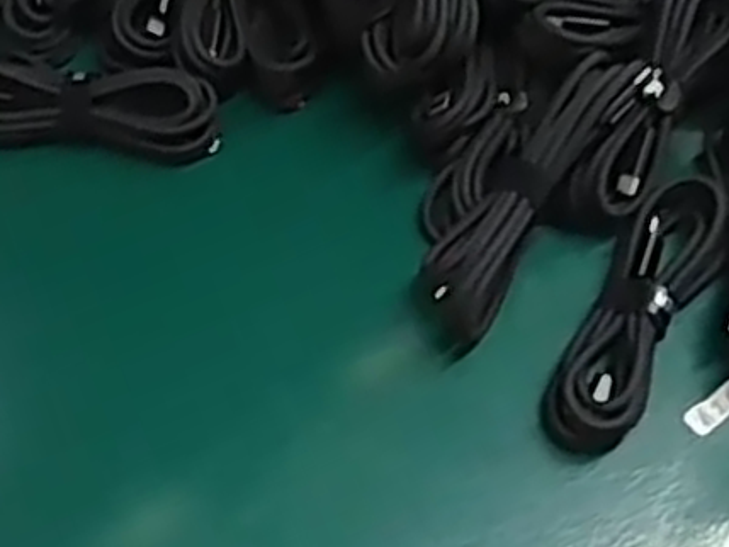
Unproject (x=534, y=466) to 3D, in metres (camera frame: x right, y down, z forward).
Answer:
(0.059, 0.067, 0.406)

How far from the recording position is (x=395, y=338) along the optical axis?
17.05 inches

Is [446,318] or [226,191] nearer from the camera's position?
[446,318]

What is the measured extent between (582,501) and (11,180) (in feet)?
0.824

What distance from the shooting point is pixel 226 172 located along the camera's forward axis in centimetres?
45.9

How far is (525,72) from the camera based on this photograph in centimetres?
45.2

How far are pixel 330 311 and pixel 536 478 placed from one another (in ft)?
0.325

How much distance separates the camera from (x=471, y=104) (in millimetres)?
441

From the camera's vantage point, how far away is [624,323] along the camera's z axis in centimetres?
40.6

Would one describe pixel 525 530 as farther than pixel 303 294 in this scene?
No

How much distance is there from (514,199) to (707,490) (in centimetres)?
11.7

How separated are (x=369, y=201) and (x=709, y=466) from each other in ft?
0.515

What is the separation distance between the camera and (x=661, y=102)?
1.411 feet

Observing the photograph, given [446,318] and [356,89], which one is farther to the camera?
[356,89]

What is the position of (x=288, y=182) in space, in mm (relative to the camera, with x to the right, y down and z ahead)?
(-31, -36, 456)

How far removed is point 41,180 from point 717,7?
0.272 m

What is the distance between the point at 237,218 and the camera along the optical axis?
0.454 meters

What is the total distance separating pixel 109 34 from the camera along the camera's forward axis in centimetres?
47.1

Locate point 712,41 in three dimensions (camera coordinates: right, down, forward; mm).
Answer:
(130, -87, 438)

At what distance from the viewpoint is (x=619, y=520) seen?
38.9 cm

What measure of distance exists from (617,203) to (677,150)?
0.065 meters
